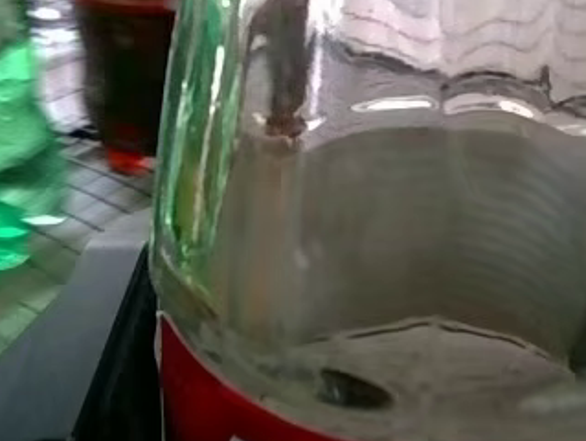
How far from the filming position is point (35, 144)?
0.252 m

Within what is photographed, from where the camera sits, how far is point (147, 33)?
273 millimetres

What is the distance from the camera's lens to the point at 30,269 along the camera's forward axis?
10.55 inches

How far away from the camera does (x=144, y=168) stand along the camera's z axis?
31.1 cm

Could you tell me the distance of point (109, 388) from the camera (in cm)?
6.5

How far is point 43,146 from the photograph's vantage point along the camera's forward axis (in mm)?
254

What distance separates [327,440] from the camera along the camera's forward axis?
2.26 inches

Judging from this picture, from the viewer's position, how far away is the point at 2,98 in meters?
0.235

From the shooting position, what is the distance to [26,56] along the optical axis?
23.6 cm

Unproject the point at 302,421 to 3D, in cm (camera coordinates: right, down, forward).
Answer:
(0.1, 1.6, 5.8)
